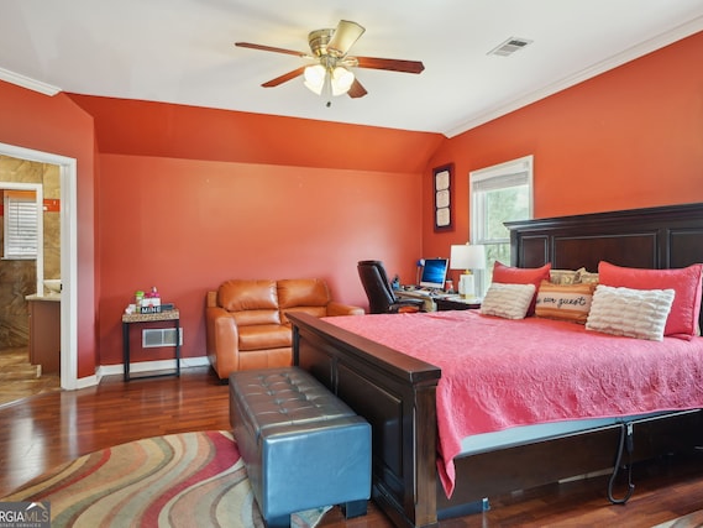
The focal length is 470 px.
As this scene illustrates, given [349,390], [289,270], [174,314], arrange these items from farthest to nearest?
[289,270]
[174,314]
[349,390]

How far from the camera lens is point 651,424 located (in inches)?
94.5

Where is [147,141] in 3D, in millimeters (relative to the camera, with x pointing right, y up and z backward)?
(-2081, 1251, -4835)

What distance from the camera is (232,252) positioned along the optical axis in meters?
5.38

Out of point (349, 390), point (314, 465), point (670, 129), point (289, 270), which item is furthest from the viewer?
point (289, 270)

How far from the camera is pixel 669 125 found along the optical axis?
10.1ft

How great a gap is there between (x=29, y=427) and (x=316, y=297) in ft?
9.55

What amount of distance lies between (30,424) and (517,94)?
4743 millimetres

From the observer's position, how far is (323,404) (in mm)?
2307

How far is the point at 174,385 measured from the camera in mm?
4508

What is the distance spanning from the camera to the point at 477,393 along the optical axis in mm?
1960

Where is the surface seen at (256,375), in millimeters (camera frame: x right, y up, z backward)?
(-596, -700, -2949)

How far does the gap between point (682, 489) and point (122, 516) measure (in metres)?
2.79

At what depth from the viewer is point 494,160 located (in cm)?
473

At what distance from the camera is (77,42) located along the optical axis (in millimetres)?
3159

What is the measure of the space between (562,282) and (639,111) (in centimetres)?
133

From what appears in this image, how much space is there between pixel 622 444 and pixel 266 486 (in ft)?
5.78

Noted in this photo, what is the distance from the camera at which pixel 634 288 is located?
111 inches

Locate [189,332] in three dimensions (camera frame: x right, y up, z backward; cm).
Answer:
(-180, -76, -524)

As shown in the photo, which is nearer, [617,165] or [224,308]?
[617,165]

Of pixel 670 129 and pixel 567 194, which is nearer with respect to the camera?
pixel 670 129

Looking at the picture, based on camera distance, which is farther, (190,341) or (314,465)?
(190,341)

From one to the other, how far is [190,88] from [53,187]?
3072mm
